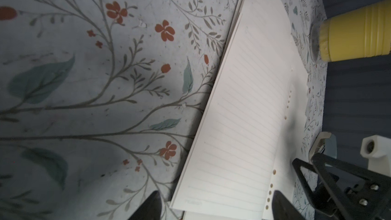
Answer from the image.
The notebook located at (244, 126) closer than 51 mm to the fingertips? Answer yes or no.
No
